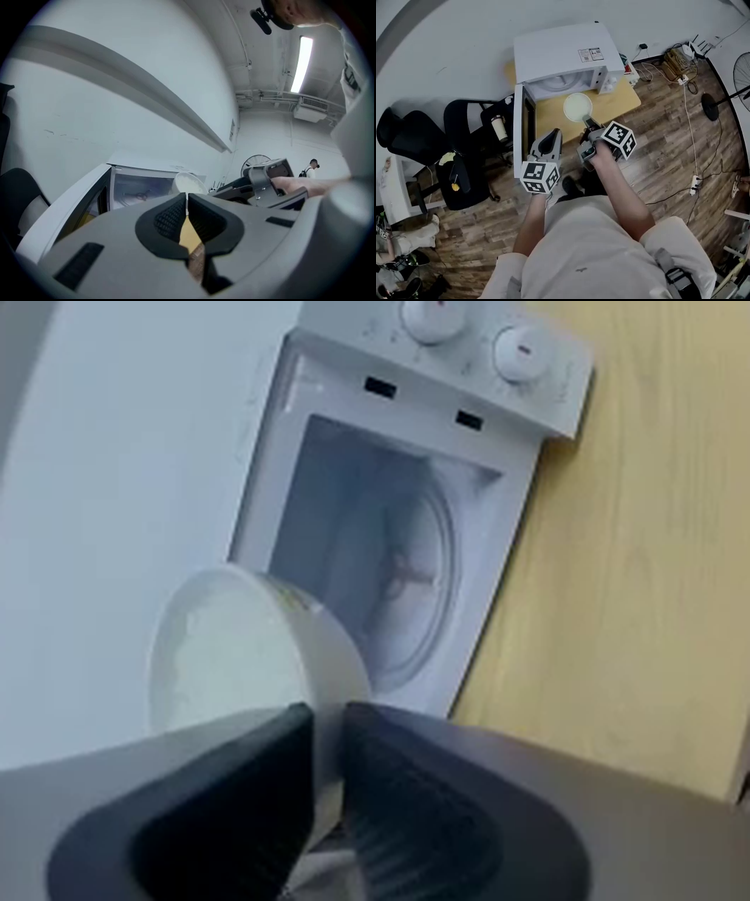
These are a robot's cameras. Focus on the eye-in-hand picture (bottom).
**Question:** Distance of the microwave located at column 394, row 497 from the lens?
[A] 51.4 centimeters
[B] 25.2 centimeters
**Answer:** [A]

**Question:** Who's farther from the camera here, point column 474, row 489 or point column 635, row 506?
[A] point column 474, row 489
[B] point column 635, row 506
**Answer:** [A]

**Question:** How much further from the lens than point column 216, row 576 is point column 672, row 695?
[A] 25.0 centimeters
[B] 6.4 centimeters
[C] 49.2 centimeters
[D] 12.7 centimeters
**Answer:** [D]

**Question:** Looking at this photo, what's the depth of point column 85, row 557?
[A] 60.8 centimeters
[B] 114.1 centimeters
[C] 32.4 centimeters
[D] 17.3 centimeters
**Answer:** [A]

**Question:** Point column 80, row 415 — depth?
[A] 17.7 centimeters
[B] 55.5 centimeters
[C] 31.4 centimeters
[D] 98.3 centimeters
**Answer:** [B]

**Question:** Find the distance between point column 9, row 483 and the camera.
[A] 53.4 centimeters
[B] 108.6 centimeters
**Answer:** [A]

